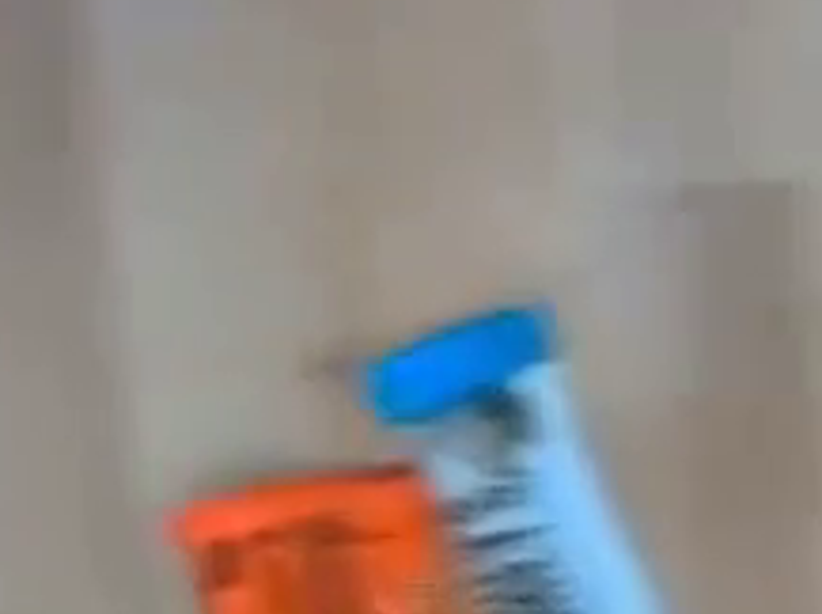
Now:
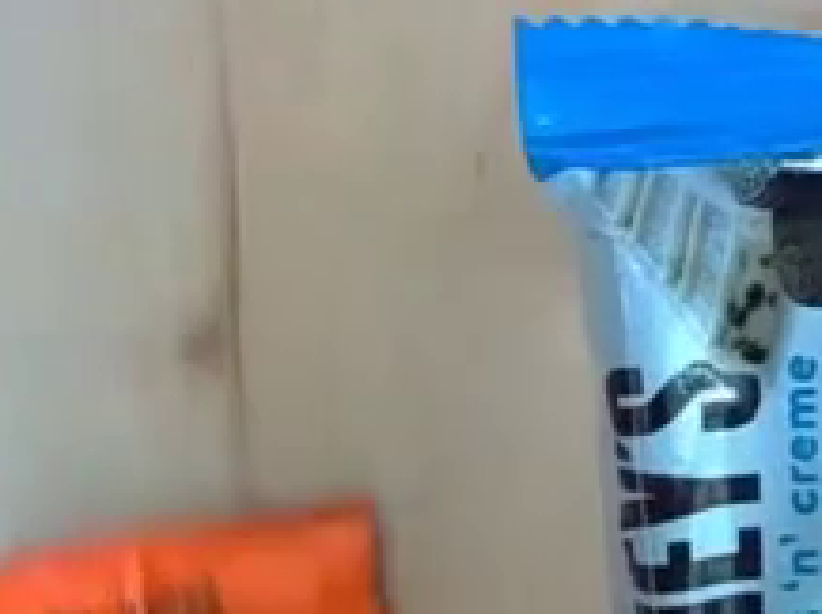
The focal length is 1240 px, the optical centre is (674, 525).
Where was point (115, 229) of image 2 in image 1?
[277, 295]
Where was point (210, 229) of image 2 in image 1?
[336, 297]
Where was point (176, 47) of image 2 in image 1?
[315, 186]
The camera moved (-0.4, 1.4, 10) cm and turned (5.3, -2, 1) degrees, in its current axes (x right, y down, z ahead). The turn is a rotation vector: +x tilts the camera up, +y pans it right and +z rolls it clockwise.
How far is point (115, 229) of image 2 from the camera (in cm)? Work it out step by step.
In image 1: (277, 295)
Lens distortion: small
Without the rotation = (277, 295) rotated by (-5.3, 2, -1) degrees = (326, 420)
Parallax in x = 326 − 115 = 211 px
Pixels from centre = 326 − 674 = -348 px
Depth = (focal length × move right − pixels from centre × move ahead) / parallax = (1240 × (-0.4) − (-348) × 10) / 211 = (-496 − (-3480)) / 211 = 2984 / 211 = 14.1 cm
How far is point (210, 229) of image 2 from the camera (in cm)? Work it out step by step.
In image 1: (336, 297)
Lens distortion: small
Without the rotation = (336, 297) rotated by (-5.3, 2, -1) degrees = (383, 421)
Parallax in y = 421 − 229 = 192 px
Pixels from centre = 421 − 525 = -104 px
Depth = (focal length × move down − pixels from centre × move ahead) / parallax = (1240 × 1.4 − (-104) × 10) / 192 = (1736 − (-1040)) / 192 = 2776 / 192 = 14.5 cm
